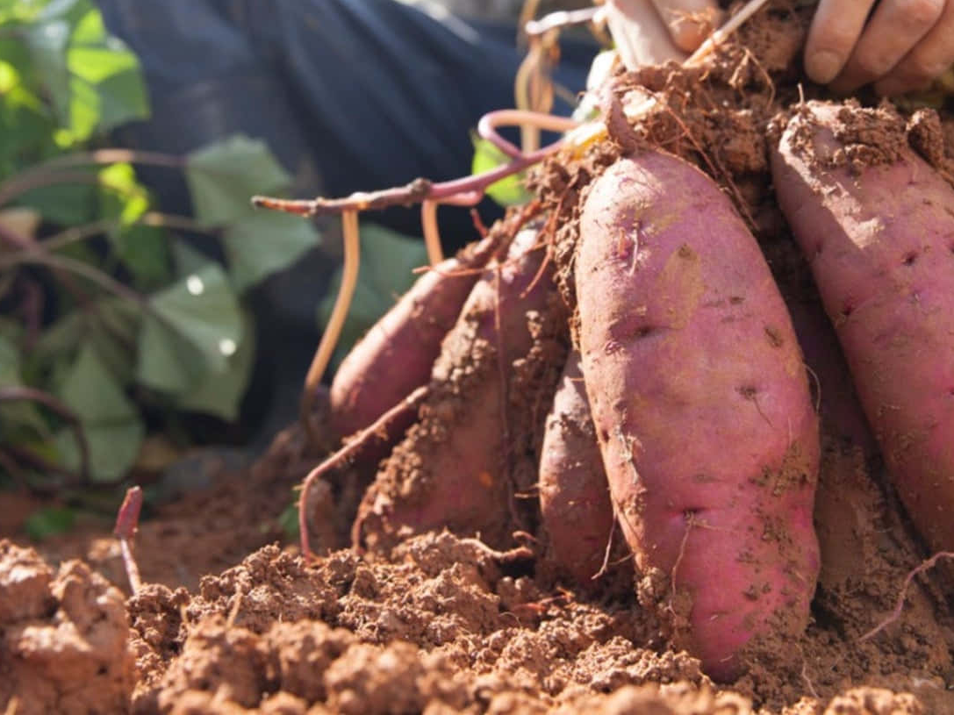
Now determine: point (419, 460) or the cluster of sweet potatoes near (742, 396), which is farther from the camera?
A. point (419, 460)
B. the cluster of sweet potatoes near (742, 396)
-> A
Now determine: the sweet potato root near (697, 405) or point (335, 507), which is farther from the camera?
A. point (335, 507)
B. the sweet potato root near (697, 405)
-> A
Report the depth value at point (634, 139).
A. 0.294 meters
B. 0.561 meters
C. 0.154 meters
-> B
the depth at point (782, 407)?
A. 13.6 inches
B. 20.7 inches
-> B
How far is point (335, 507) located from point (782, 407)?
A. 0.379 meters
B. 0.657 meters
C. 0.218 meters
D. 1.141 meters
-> C
